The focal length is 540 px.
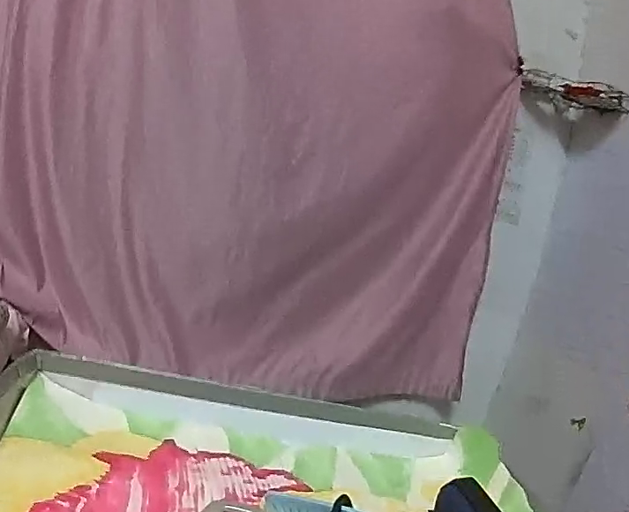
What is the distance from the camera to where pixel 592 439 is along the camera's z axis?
119.5cm

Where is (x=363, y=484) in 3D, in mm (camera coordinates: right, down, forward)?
(39, 156, 355)

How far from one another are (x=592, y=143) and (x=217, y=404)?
145.9 cm

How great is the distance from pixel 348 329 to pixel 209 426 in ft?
3.45

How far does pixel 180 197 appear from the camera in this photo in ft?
4.13

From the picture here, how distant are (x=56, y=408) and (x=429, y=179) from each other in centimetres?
121.8

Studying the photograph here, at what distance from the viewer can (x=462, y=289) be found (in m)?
1.49

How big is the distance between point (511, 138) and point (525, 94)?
0.515 ft

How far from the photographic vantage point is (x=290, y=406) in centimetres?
39.8

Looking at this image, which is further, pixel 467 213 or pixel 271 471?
pixel 467 213

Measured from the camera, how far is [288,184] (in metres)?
1.29

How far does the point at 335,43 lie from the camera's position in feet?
4.12

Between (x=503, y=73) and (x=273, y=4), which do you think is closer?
(x=273, y=4)

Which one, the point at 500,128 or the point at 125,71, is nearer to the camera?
the point at 125,71

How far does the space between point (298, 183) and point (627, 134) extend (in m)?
0.93

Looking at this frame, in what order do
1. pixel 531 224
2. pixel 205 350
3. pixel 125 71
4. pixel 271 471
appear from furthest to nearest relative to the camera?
pixel 531 224 → pixel 205 350 → pixel 125 71 → pixel 271 471

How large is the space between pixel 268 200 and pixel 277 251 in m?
0.13

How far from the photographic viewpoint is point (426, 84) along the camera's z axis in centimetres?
133.3

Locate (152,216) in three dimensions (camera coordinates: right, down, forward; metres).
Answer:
(-0.384, -0.098, 1.259)

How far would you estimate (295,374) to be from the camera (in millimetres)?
1392

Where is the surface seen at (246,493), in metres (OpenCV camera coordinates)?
(-0.037, 0.140, 0.298)

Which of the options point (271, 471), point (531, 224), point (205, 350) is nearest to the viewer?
point (271, 471)

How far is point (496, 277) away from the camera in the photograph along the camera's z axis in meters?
1.54
